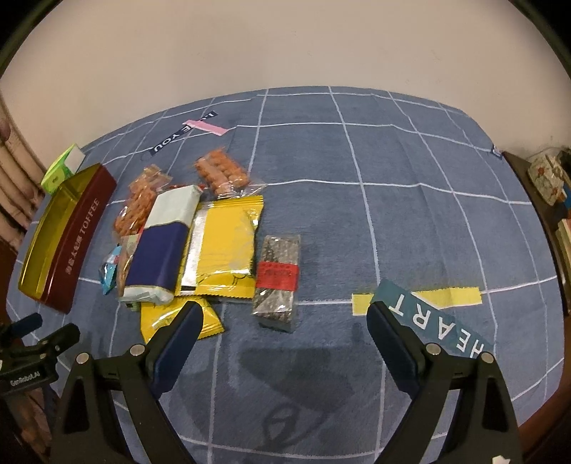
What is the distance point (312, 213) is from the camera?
20.6 cm

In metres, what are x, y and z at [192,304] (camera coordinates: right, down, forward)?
(-0.044, 0.029, 0.095)

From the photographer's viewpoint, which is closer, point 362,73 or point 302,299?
point 302,299

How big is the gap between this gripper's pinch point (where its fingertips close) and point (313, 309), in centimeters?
4.1

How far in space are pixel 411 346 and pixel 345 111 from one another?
349 mm

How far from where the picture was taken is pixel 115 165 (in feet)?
1.038

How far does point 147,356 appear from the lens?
61 mm

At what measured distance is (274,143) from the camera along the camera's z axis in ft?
0.882

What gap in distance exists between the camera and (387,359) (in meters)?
0.079

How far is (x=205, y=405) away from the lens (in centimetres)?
12.8

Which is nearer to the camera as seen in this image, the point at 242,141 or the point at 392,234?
the point at 392,234

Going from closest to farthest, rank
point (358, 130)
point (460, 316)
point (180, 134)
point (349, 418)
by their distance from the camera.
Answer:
point (349, 418) → point (460, 316) → point (358, 130) → point (180, 134)

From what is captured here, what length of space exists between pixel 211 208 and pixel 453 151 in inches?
13.70

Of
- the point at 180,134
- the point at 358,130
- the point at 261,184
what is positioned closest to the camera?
the point at 261,184

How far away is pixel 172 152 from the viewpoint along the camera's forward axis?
0.293 metres

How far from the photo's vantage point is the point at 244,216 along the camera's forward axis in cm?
18.9

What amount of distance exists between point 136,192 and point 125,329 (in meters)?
0.156

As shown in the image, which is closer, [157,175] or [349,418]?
[349,418]

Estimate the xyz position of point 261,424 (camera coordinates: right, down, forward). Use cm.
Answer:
(-1.7, 13.1, 11.9)

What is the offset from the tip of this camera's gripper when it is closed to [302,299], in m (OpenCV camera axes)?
(0.013, 0.007, 0.037)

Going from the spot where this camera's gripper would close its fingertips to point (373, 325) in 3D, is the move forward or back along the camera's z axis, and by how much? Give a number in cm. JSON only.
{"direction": "back", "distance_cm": 3.3}

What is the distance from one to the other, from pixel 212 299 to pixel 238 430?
110mm

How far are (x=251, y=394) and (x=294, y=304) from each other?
0.256ft

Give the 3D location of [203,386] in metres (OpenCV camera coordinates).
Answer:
(-0.062, 0.110, 0.136)

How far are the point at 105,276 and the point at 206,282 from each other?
0.398 ft

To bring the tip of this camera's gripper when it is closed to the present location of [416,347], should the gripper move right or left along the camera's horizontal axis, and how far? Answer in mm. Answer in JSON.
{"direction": "right", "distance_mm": 49}

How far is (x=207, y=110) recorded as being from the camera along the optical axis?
0.355 m
